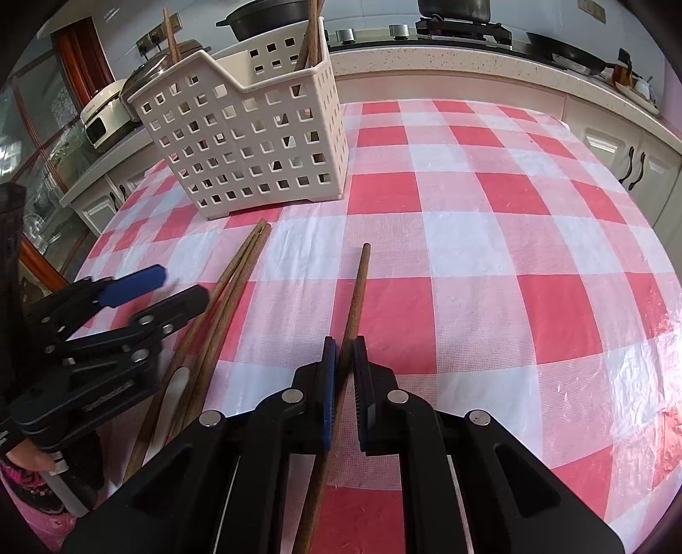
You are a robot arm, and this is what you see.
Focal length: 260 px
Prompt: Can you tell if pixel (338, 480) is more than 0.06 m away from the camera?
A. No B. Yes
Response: B. Yes

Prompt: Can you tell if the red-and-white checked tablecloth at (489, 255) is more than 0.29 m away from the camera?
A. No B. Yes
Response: A. No

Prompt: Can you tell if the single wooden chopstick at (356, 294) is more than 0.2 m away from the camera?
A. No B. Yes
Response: A. No

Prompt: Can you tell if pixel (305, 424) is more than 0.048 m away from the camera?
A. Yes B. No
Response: A. Yes

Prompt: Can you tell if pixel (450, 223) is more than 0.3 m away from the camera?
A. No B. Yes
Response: A. No

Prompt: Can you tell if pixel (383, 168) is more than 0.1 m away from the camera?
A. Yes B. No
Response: A. Yes

